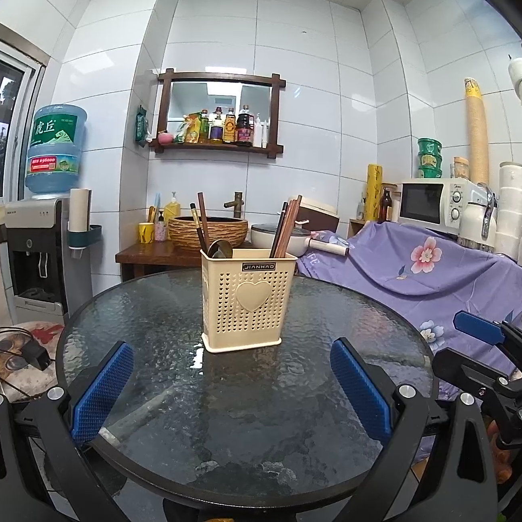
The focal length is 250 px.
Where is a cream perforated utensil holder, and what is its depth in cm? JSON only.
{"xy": [247, 299], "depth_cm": 36.9}
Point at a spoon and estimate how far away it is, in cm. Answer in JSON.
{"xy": [220, 249], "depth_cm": 39.1}
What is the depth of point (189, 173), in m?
1.348
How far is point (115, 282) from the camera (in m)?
1.089
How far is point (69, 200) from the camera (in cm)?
77.8
